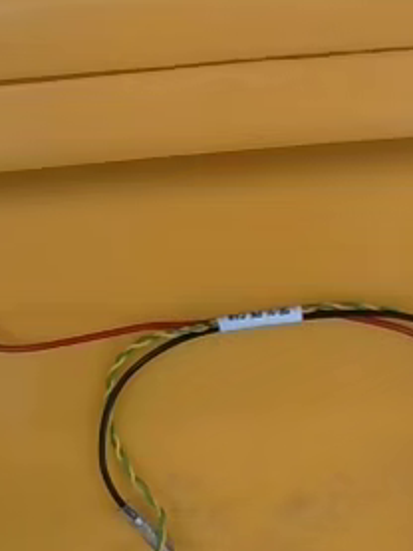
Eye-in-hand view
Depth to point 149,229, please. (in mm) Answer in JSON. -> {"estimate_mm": 215}
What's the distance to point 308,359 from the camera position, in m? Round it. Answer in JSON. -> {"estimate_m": 0.22}
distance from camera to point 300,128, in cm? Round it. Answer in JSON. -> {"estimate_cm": 14}
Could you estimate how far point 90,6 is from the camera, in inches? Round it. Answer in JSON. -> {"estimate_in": 6}
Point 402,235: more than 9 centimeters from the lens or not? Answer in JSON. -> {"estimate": true}
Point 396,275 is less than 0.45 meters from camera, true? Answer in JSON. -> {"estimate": true}
